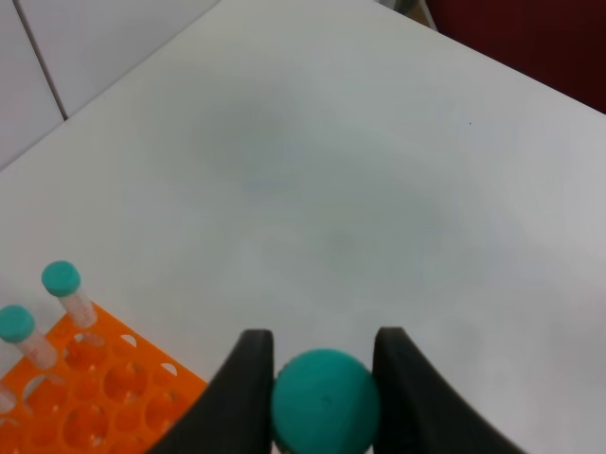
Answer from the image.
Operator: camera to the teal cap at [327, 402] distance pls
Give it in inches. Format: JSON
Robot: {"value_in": 4.0}
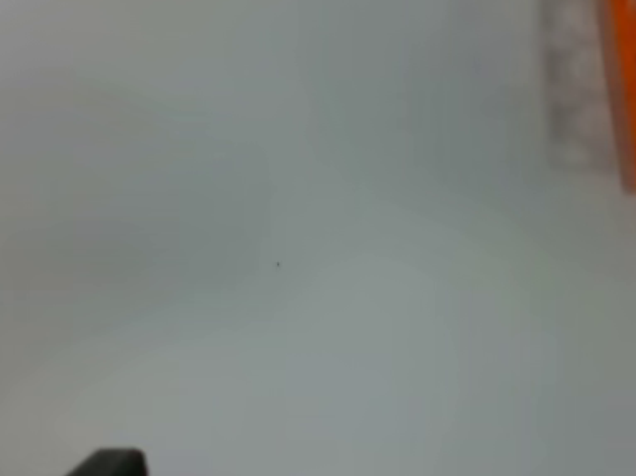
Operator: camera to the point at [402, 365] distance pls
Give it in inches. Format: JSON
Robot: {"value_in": 15.8}
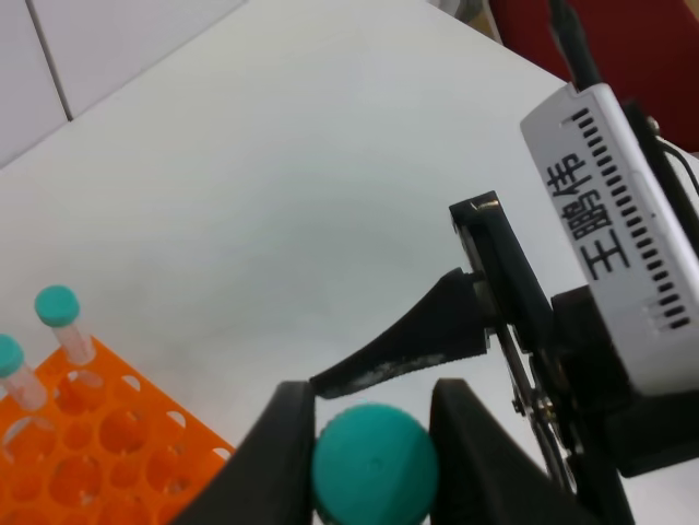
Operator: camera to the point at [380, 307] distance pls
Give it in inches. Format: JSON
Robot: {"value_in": 19.9}
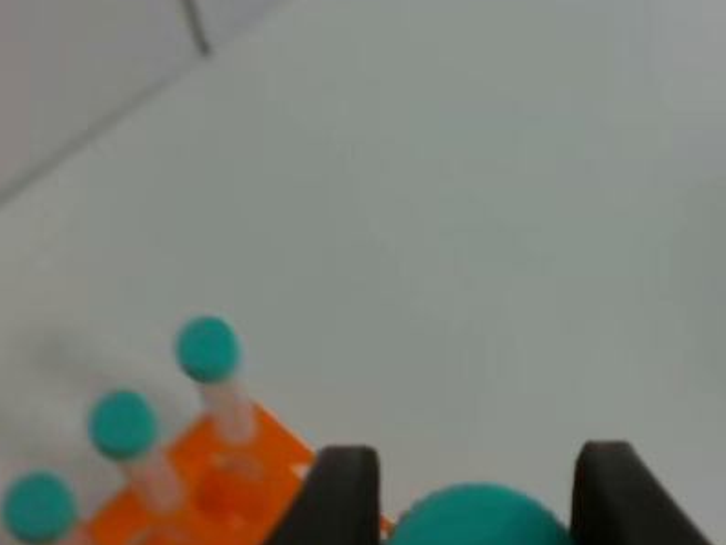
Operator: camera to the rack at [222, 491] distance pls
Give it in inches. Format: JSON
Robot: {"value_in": 16.9}
